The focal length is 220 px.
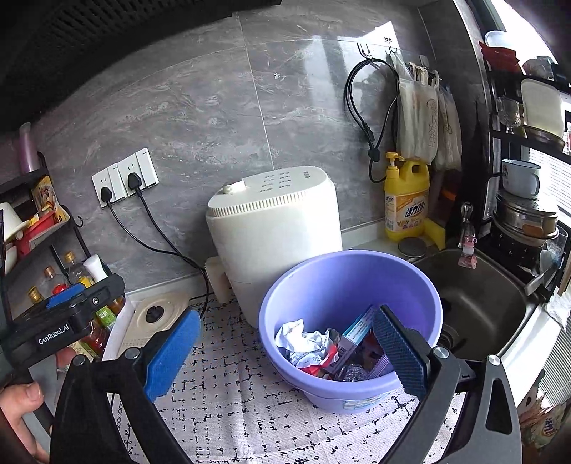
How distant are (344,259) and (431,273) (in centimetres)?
38.2

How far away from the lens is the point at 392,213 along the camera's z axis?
1.700 ft

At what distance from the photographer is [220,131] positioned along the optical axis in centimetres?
40.8

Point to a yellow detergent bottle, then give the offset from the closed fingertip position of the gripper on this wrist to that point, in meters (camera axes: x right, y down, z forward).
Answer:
(407, 200), offset (0.310, -0.151, 0.360)

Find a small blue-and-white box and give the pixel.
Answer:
[351, 336]

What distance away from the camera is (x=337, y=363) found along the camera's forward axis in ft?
0.78

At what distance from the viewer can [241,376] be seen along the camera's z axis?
1.054 ft

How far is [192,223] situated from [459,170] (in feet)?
2.46

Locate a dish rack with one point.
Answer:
[524, 140]

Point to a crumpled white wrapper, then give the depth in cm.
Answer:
(303, 341), 21.8 cm

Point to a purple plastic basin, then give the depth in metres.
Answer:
[351,286], 0.303 metres

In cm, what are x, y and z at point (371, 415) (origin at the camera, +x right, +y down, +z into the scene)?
(12.0, 23.7, 21.9)

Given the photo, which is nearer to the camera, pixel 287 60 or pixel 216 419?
pixel 216 419

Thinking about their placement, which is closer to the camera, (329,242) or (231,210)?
(231,210)

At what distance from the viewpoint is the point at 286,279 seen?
270 mm

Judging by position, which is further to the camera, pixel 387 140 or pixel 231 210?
pixel 387 140

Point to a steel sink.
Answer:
(474,303)

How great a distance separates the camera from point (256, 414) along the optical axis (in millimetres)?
254

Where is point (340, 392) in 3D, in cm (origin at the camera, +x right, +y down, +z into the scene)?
(4.2, 11.3, 13.6)

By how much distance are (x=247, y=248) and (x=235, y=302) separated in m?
0.25

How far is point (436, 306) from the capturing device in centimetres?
17.5

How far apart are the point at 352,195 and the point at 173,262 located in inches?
19.40

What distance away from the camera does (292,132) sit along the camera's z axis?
0.44 m
